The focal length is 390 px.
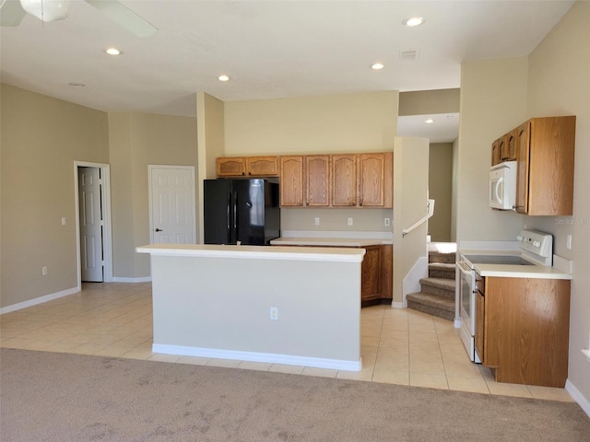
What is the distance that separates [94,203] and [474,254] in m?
6.02

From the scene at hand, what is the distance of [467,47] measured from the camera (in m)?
3.88

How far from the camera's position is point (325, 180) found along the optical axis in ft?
18.0

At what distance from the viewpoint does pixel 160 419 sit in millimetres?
2562

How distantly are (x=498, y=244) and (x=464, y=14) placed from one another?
2351 mm

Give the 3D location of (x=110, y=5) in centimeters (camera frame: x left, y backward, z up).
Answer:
(102, -217, 119)

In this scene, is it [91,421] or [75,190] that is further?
[75,190]

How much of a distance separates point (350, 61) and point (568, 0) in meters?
1.97

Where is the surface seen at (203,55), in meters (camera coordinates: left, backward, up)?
(0.95, -4.11, 1.72)

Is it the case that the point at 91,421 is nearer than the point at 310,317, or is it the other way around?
the point at 91,421

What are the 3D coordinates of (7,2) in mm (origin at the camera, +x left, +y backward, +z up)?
(1572, -2160, 1199)

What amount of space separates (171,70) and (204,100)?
964 mm

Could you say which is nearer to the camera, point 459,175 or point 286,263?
point 286,263

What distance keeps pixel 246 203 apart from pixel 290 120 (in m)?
1.53

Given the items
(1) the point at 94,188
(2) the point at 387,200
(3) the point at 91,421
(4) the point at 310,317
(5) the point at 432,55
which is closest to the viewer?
(3) the point at 91,421

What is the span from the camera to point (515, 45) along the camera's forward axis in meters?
3.81

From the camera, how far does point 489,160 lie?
13.9 ft

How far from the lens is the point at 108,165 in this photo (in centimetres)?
673

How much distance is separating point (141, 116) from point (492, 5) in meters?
5.54

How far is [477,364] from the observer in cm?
338

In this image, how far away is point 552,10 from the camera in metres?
3.11

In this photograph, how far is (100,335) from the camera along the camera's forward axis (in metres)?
4.20

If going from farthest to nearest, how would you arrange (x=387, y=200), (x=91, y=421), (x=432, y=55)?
(x=387, y=200)
(x=432, y=55)
(x=91, y=421)
